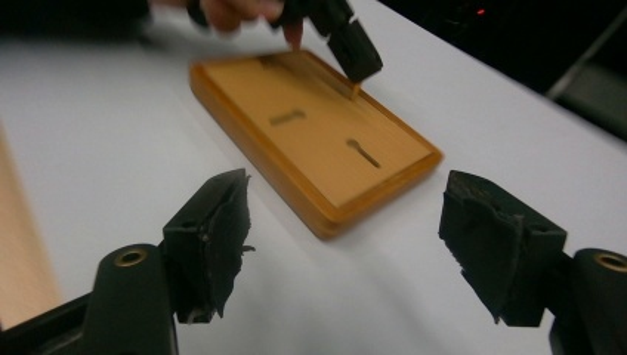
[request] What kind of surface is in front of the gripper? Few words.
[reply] a plain white tabletop
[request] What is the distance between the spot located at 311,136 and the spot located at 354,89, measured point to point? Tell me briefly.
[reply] Straight line: 70 mm.
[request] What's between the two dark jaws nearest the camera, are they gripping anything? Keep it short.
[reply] nothing, not gripping anything
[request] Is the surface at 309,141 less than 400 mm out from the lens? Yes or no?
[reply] yes
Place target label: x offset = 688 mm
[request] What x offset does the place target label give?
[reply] The place target's x offset is 688 mm.
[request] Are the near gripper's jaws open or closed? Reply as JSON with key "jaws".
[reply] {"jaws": "open"}
